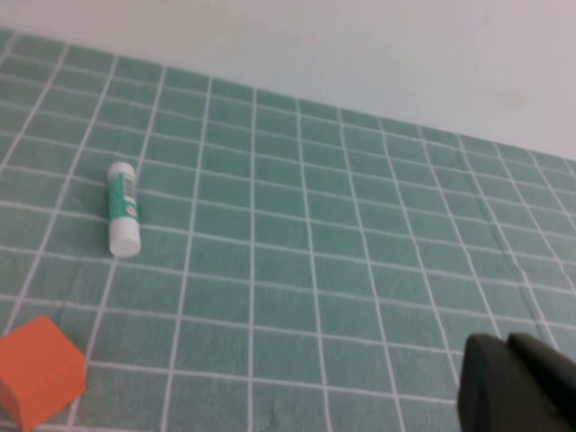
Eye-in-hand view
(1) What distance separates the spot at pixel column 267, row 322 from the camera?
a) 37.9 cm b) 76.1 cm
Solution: a) 37.9 cm
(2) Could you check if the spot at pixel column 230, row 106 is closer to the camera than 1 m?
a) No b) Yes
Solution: b) Yes
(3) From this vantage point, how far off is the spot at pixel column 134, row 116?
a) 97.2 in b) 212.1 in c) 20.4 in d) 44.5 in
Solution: c) 20.4 in
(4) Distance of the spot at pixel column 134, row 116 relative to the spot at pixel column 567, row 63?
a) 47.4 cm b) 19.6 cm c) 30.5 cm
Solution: a) 47.4 cm
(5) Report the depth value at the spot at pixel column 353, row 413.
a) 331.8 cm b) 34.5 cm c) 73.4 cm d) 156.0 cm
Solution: b) 34.5 cm
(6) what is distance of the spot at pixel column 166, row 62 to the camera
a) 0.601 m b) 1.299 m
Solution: a) 0.601 m
